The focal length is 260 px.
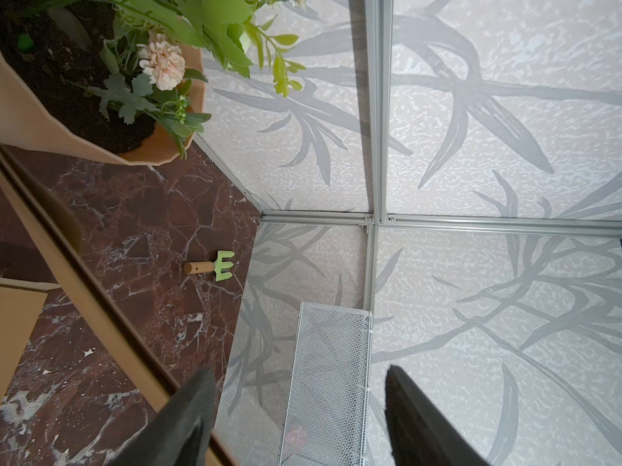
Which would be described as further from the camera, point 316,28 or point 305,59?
point 305,59

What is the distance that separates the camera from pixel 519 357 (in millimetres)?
648

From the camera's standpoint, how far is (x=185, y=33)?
0.702ft

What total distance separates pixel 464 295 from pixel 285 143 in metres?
0.592

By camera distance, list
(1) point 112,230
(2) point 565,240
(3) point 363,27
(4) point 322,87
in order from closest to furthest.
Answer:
(3) point 363,27, (1) point 112,230, (4) point 322,87, (2) point 565,240

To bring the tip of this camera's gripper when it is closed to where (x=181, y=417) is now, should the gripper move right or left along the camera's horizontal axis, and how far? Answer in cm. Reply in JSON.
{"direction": "left", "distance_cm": 3.1}

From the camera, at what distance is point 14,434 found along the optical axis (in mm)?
288

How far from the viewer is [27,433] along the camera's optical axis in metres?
0.299

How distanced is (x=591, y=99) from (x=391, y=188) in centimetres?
36.1

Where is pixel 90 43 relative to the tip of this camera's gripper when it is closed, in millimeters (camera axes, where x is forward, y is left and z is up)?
(143, 207, 221)

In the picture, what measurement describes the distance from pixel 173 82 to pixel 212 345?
0.573 metres

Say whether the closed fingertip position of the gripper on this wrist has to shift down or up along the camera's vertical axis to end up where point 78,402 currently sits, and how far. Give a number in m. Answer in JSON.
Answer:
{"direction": "down", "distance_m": 0.175}

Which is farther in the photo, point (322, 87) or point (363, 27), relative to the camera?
point (322, 87)

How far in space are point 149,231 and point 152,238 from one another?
0.046 ft

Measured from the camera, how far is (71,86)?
226 mm

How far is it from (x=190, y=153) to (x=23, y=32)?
1.128 feet

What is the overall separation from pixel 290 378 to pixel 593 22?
837 mm

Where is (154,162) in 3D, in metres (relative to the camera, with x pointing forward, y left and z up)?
(0.245, 0.152, 0.064)

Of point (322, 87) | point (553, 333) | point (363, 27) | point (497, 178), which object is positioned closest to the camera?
point (363, 27)

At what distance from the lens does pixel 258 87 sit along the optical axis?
1.507 ft

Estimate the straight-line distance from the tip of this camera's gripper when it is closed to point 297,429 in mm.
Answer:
708

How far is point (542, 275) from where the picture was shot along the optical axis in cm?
69.4

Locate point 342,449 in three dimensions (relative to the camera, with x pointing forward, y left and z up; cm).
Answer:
(63.0, -7.3, -48.5)

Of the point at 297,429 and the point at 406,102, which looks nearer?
the point at 406,102

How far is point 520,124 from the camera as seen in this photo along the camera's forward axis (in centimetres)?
46.0

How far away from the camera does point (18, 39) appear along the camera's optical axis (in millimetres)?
191

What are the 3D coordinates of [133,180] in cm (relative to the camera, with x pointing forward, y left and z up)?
(41.6, 29.5, 8.1)
